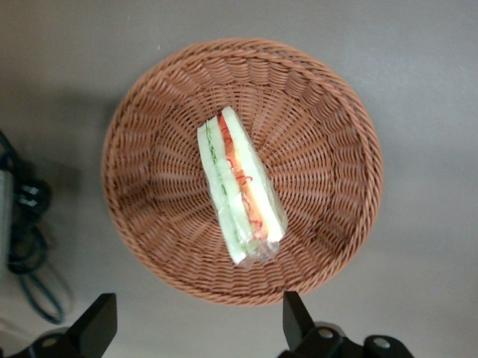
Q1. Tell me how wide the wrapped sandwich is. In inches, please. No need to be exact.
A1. The width across the wrapped sandwich works out to 2 in.

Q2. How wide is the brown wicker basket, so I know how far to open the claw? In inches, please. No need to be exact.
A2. To fit around the brown wicker basket, the fingers should spread 11 in.

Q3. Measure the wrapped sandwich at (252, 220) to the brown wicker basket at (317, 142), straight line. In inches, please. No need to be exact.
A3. The distance from the wrapped sandwich at (252, 220) to the brown wicker basket at (317, 142) is 5 in.

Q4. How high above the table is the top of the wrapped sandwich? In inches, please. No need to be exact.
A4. Measured up from the table, the highest point of the wrapped sandwich is at 5 in.

